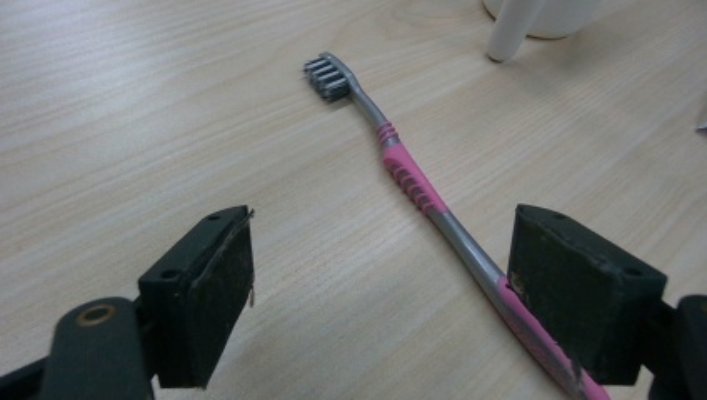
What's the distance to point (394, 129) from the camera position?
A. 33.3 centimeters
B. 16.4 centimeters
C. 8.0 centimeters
B
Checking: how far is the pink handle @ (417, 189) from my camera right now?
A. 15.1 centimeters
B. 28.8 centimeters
A
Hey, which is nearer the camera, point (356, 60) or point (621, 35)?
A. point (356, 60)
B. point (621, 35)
A
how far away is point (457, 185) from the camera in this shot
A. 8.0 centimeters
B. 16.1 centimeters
B
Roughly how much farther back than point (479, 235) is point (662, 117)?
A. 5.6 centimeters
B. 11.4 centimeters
A
